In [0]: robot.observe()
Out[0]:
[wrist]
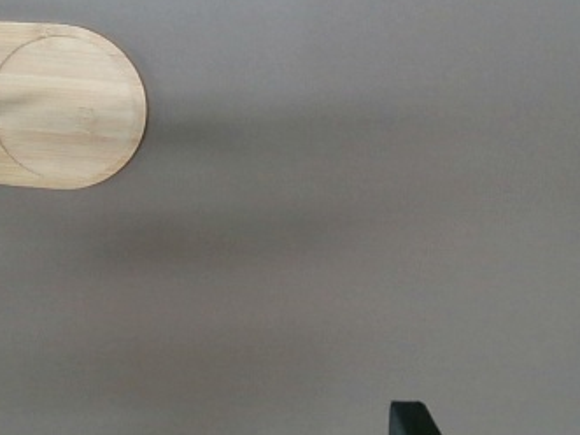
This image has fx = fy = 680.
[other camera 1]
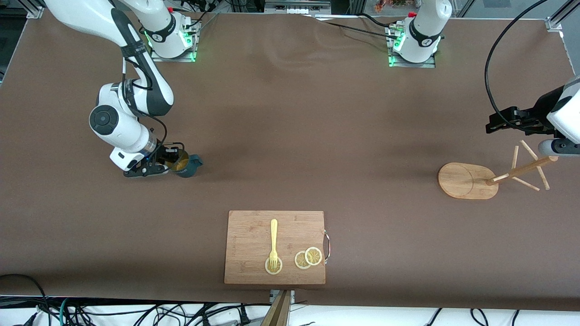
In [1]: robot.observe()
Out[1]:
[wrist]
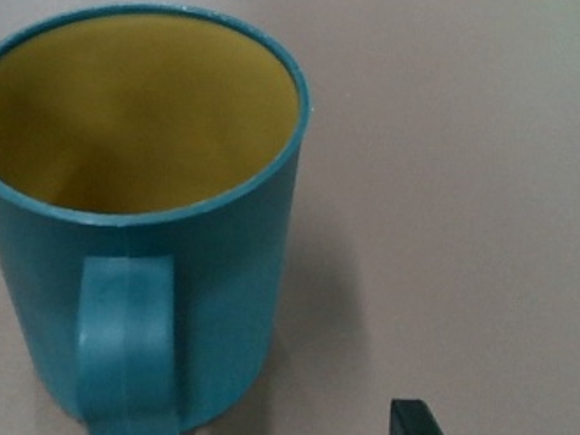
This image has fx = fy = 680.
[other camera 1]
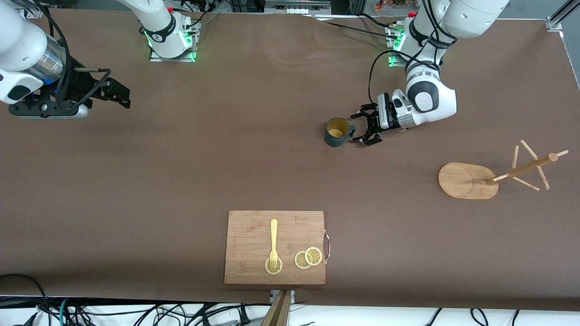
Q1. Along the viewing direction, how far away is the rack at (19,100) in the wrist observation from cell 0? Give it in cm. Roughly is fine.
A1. Around 53 centimetres.

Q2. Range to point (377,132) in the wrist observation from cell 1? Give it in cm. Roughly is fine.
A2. Around 30 centimetres.

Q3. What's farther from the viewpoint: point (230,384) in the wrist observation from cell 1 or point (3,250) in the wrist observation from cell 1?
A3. Point (230,384) in the wrist observation from cell 1.

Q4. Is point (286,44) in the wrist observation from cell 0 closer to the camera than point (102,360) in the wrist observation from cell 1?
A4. No.

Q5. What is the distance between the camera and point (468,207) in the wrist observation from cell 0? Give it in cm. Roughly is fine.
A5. Around 61 centimetres.

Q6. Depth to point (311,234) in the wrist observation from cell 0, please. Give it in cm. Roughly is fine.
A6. Around 60 centimetres.

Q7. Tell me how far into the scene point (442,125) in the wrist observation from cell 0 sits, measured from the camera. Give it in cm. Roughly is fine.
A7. Around 58 centimetres.

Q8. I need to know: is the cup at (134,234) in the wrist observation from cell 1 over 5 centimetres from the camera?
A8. Yes.

